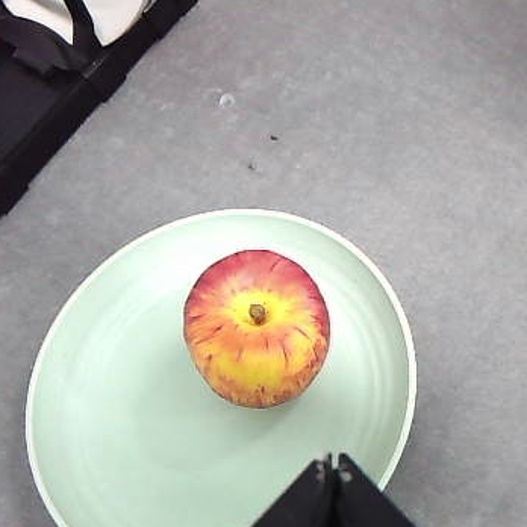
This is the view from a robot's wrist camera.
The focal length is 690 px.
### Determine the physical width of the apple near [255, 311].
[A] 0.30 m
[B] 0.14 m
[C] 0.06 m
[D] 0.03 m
C

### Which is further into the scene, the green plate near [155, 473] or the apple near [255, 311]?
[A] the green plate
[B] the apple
A

